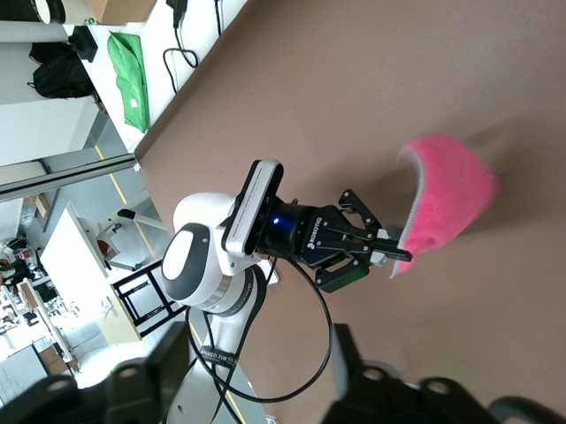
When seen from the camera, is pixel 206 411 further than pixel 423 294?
No

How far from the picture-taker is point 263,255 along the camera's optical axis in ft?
1.51

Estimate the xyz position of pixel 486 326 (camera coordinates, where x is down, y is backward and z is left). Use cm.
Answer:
(20.8, -62.4, -37.1)

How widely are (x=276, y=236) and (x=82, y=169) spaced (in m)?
0.98

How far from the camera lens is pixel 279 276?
95.1 centimetres

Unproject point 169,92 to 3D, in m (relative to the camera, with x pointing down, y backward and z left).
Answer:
(-0.362, -1.016, 0.346)

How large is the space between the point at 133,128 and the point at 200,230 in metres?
0.94

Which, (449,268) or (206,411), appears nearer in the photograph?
(206,411)

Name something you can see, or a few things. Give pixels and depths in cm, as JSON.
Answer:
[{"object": "towel", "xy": [447, 198], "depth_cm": 38.6}]

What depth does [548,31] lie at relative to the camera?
43.8 cm

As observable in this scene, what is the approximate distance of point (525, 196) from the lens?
516 mm

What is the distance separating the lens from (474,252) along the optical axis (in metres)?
0.59

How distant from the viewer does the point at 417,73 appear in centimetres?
55.7

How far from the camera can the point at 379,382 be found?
0.11 m

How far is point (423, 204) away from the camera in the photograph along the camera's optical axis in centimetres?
38.1

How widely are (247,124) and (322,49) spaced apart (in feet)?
0.91

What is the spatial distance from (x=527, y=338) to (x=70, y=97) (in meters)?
2.85

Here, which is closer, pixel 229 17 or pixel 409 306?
pixel 409 306
